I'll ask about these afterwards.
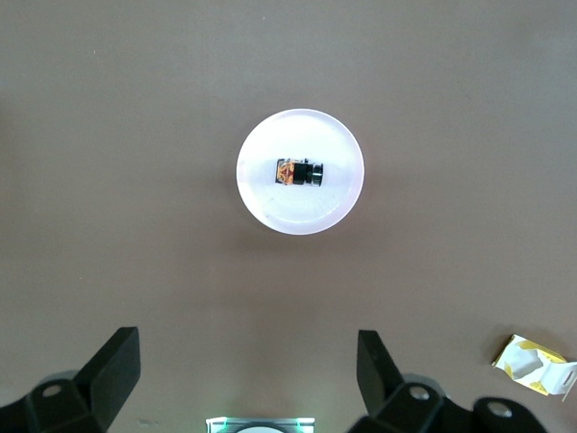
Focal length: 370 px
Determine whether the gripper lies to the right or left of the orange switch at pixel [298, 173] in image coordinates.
Left
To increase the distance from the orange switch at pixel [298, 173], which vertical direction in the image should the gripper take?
Down
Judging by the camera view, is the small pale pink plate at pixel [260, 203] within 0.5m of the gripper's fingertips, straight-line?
Yep
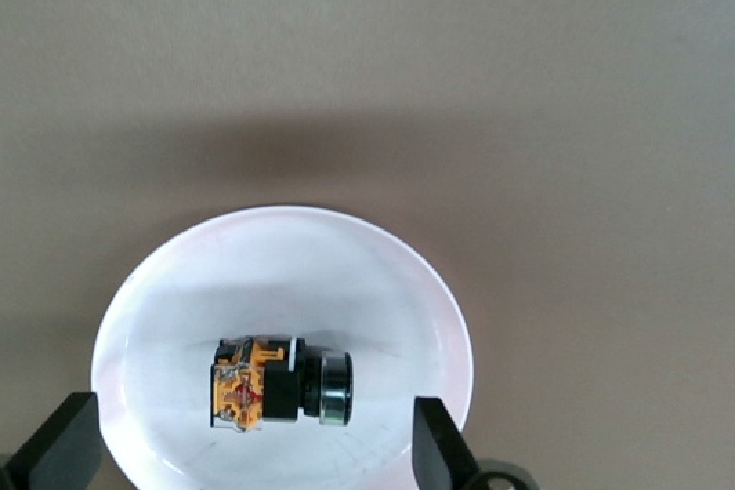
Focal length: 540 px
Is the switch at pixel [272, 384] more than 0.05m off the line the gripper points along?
Nope
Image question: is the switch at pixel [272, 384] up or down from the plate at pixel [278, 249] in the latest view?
Down
